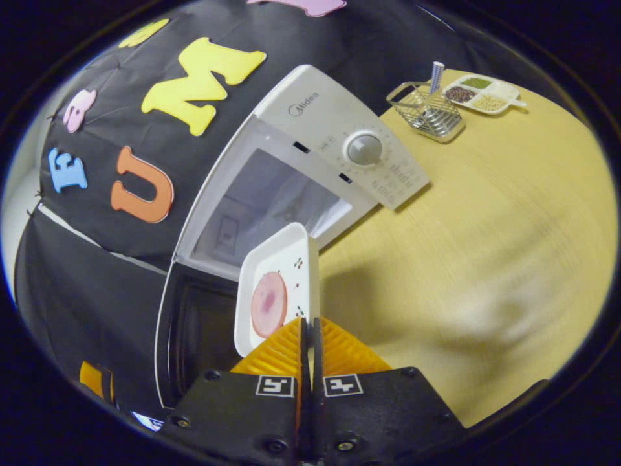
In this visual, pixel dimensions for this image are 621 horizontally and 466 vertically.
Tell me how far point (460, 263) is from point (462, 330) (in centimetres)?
8.9

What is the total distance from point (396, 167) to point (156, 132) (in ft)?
2.250

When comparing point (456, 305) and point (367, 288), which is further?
point (367, 288)

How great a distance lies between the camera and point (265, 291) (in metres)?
0.236

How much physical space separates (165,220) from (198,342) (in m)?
0.586

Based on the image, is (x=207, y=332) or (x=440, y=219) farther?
(x=207, y=332)

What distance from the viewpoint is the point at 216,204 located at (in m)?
0.258

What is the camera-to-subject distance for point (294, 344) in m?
0.103

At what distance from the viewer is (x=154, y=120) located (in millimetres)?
417

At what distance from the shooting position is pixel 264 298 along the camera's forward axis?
0.759ft

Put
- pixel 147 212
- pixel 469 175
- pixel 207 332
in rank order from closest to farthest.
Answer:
pixel 469 175
pixel 207 332
pixel 147 212

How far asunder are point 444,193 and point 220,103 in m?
0.607

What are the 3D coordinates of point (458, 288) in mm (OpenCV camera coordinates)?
(171, 71, 187)

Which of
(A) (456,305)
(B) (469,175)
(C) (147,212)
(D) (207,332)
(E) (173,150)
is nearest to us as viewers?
(A) (456,305)

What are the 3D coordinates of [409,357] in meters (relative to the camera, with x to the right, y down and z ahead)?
(0.122, 0.169, 0.188)

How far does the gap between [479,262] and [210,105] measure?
2.356 ft

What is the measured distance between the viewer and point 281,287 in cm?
20.9

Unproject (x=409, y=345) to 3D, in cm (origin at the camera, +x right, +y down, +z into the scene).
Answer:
(12.3, 15.4, 19.8)

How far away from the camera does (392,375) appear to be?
6.1cm

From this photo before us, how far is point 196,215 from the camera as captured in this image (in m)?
0.268

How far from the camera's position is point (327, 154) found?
216mm

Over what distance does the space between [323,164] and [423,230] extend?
0.561 feet

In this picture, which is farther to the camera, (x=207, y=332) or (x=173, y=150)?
(x=173, y=150)
